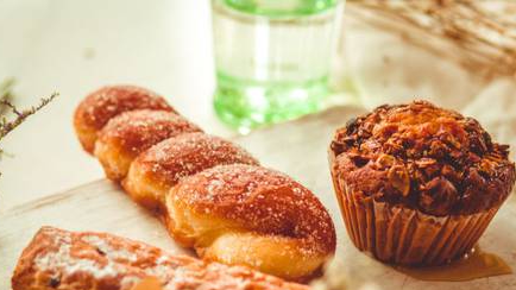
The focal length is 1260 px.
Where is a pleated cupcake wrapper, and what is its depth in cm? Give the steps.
Position in the image: (408, 229)
Endpoints: (344, 218), (474, 243)
Size in pixels = √((474 - 344)² + (243 - 218)²) = 132 px
True size ≈ 5.7 cm
Distance = focal length × true size / size in pixels = 1260 × 5.7 / 132 = 54.4 cm
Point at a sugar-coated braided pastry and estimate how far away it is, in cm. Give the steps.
Position in the image: (212, 191)
Endpoints: (79, 111), (326, 260)
Size in pixels = √((326 - 79)² + (260 - 111)²) = 288 px
True size ≈ 12.4 cm
Distance = focal length × true size / size in pixels = 1260 × 12.4 / 288 = 54.2 cm
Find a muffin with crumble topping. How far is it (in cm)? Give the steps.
Position in the image: (417, 182)
Endpoints: (332, 172), (510, 191)
Size in pixels = √((510 - 332)² + (191 - 172)²) = 179 px
True size ≈ 7.6 cm
Distance = focal length × true size / size in pixels = 1260 × 7.6 / 179 = 53.5 cm
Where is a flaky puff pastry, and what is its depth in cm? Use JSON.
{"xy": [194, 288], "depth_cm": 48.1}
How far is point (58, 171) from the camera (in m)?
0.653
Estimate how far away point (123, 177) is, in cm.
58.7
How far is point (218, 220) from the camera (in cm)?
52.9
